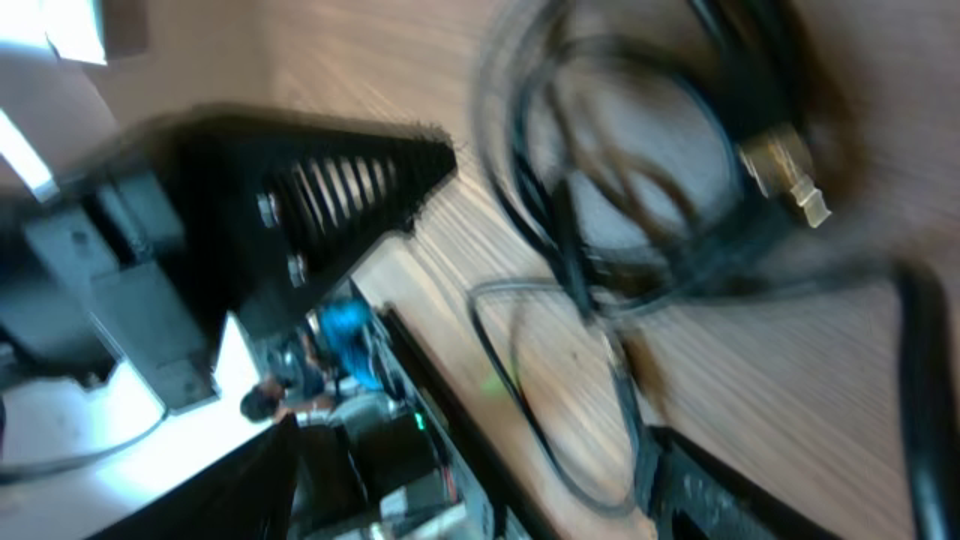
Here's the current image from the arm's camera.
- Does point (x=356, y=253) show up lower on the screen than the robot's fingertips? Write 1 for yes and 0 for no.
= 0
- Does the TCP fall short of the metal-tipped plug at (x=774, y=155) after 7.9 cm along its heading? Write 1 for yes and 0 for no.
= 0
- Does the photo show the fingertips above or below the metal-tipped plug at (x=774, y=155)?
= below
